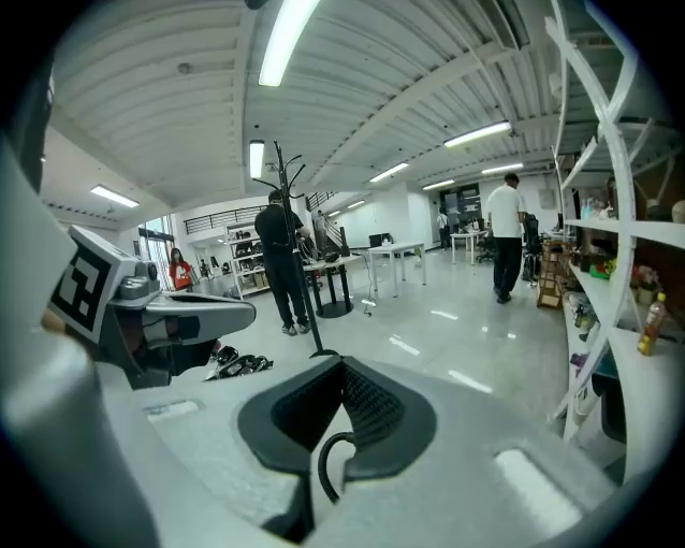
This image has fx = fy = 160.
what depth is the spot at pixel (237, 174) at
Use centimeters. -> 278.7cm
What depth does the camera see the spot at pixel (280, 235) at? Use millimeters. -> 1529mm
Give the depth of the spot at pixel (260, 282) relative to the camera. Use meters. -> 3.746m
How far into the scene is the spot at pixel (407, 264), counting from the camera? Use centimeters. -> 437.4cm
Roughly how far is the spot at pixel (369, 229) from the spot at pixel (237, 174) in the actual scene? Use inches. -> 157.9in
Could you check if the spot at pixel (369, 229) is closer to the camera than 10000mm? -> Yes
